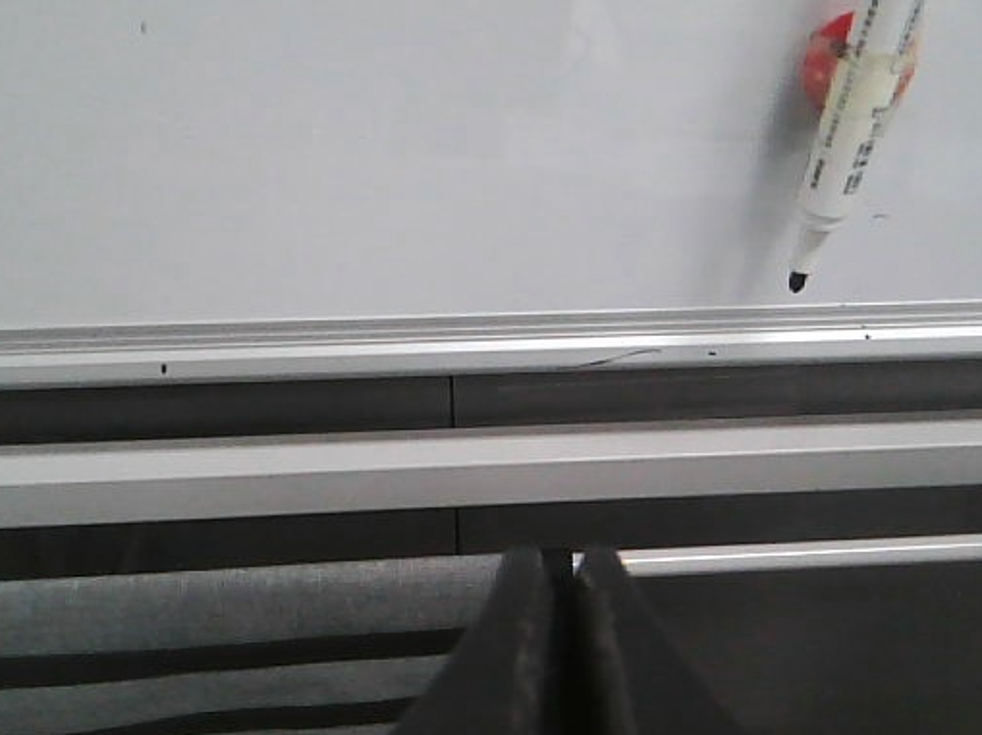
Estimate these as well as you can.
<question>Figure out if the end effector must move up or down in its own image frame to point at the pen seen at (x=857, y=105).</question>
<answer>Up, in the image.</answer>
<question>From the jaws, how far left or right is the pen seen at (x=857, y=105)? No need to be exact.</question>
<answer>Maybe 3 in right.</answer>
<question>Along the line the hand is pointing, how far ahead of the fingertips does the pen seen at (x=857, y=105) lie? No need to be exact.</question>
<answer>6 in along the approach axis.</answer>
